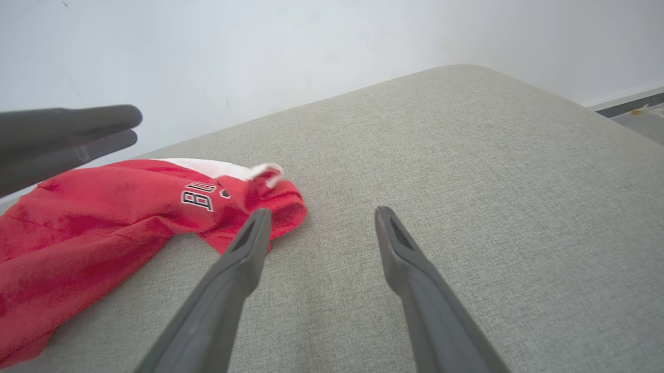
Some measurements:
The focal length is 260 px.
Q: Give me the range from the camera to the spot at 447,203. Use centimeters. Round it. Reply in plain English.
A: The spot at 447,203 has a depth from the camera of 20 centimeters.
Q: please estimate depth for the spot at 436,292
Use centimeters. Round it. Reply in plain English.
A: Measured from the camera, the spot at 436,292 is 7 centimeters away.
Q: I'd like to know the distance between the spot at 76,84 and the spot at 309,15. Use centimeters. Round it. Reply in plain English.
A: The Euclidean distance from the spot at 76,84 to the spot at 309,15 measures 49 centimeters.
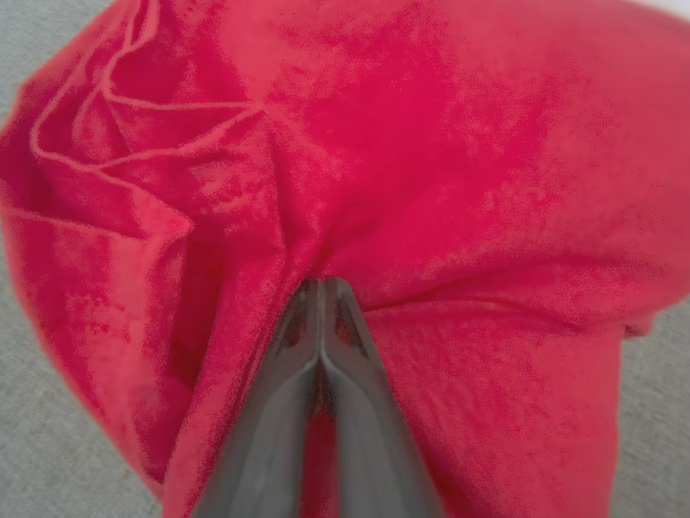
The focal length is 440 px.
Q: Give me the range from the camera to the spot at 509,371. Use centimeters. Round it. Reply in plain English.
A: The spot at 509,371 has a depth from the camera of 11 centimeters.
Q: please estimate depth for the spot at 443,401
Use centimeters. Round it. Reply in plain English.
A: Measured from the camera, the spot at 443,401 is 11 centimeters away.
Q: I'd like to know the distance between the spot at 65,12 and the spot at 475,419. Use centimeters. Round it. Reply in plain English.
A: The Euclidean distance from the spot at 65,12 to the spot at 475,419 measures 22 centimeters.
